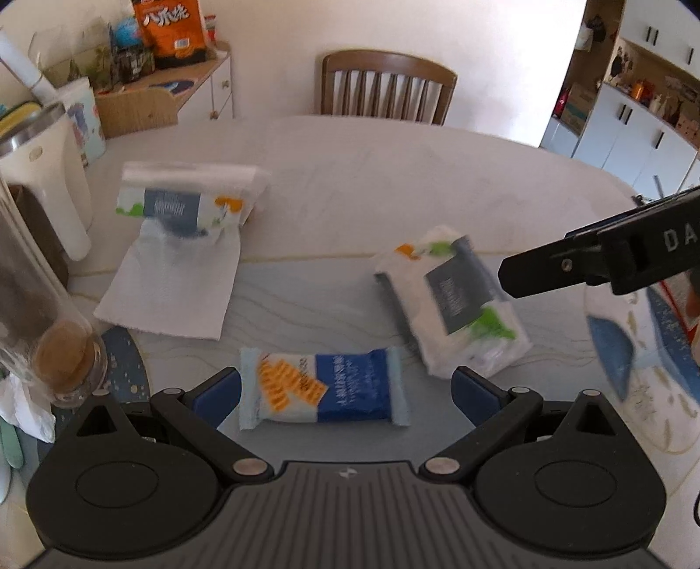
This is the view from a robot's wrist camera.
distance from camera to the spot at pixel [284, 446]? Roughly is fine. about 17 centimeters
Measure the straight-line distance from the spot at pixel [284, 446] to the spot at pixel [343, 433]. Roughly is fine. about 3 centimeters
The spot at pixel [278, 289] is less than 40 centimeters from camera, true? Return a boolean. true
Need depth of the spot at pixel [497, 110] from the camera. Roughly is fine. about 108 centimeters
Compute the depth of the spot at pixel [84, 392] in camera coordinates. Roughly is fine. about 16 centimeters
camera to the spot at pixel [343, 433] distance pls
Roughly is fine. about 18 centimeters
